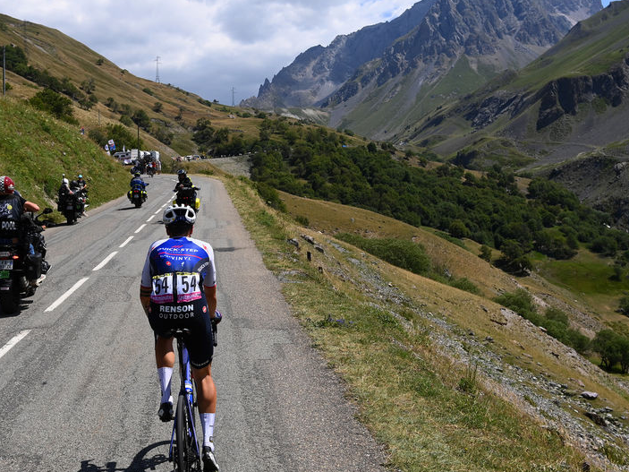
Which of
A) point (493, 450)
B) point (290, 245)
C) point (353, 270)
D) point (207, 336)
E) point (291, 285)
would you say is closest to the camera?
point (207, 336)

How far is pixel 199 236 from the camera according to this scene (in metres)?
18.4

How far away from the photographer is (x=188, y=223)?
14.2 feet

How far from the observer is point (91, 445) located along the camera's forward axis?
15.0 feet

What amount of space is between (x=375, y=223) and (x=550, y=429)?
2718 inches

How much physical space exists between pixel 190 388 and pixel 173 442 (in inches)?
17.3

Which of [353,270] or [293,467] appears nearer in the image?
[293,467]

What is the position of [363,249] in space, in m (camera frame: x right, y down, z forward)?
(5.36, 1.50, 54.05)

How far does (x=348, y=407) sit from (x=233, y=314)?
4.21 m

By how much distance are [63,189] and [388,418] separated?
19479mm

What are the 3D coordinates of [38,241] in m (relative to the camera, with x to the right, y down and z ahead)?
(-5.52, 0.11, 9.23)

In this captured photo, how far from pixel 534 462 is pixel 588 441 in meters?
10.4

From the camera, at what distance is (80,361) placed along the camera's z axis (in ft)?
21.7

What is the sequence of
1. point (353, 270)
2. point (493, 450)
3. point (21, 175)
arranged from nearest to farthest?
point (493, 450), point (21, 175), point (353, 270)

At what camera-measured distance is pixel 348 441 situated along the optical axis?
498 centimetres

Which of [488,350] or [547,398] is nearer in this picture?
[547,398]

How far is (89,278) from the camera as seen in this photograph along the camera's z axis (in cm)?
1151

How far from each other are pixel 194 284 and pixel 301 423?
2.25 meters

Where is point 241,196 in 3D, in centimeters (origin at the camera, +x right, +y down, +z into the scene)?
(-539, -287, 3491)

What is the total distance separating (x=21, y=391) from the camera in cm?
558

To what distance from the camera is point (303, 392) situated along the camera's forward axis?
6.09m

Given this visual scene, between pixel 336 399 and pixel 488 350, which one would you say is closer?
pixel 336 399

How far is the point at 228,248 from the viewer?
16442 mm
